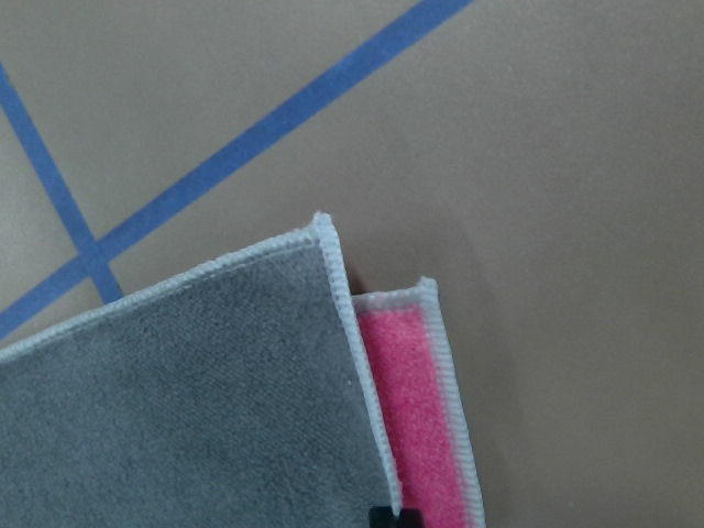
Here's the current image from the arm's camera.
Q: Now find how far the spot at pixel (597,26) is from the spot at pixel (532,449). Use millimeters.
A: About 131 millimeters apart.
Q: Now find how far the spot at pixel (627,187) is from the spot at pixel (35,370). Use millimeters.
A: About 231 millimeters apart.
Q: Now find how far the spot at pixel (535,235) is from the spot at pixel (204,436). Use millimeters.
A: About 137 millimeters apart.
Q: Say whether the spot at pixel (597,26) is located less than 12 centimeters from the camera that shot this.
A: No
